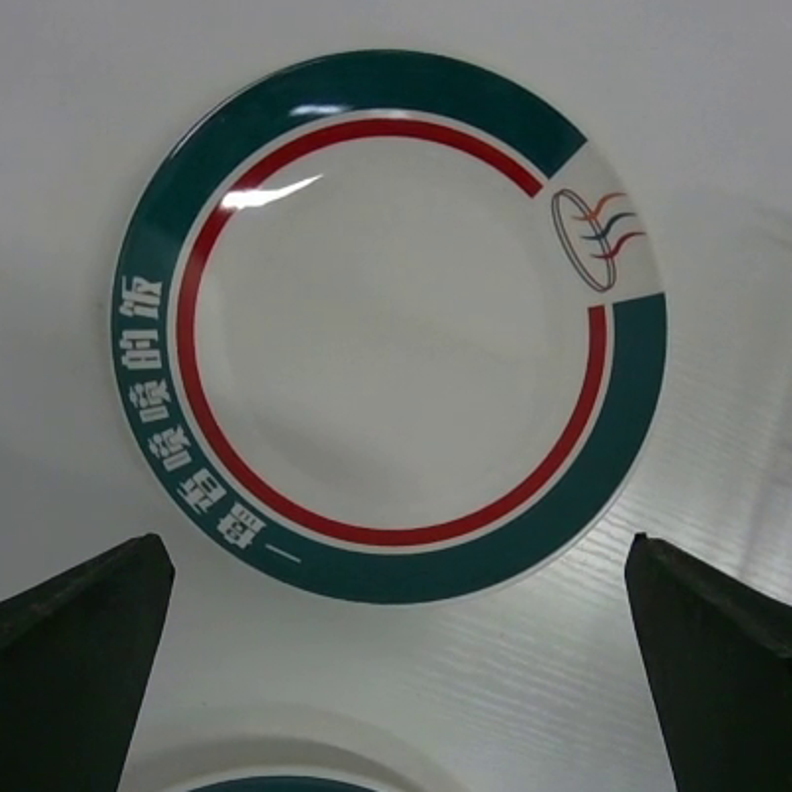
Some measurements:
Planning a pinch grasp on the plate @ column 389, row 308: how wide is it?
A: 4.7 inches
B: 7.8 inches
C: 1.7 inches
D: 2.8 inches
B
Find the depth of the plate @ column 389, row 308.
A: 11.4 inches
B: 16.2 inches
A
